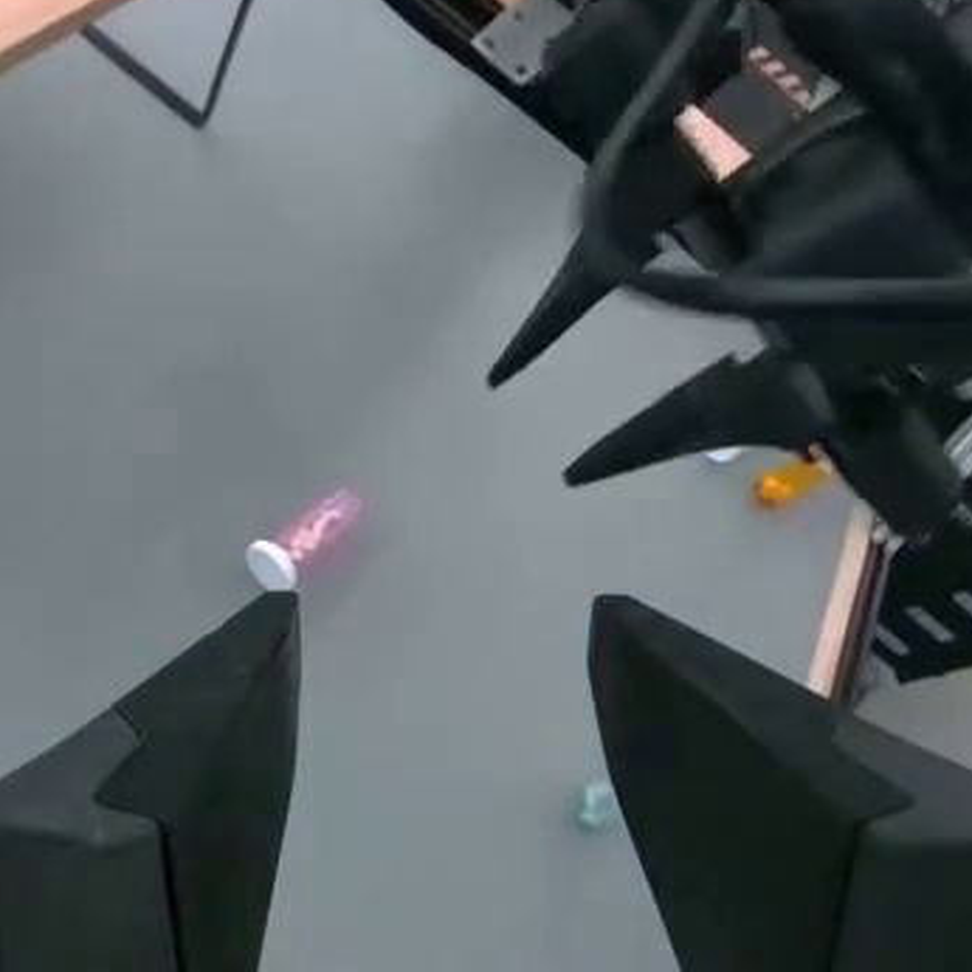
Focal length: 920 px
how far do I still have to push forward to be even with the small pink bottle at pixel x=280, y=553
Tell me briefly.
Roughly 29.2 centimetres.
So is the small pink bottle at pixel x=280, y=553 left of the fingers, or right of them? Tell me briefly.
Looks like left.
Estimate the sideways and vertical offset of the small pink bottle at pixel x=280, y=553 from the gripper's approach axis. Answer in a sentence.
The gripper should go 5.1 centimetres to the left and 12.5 centimetres down.
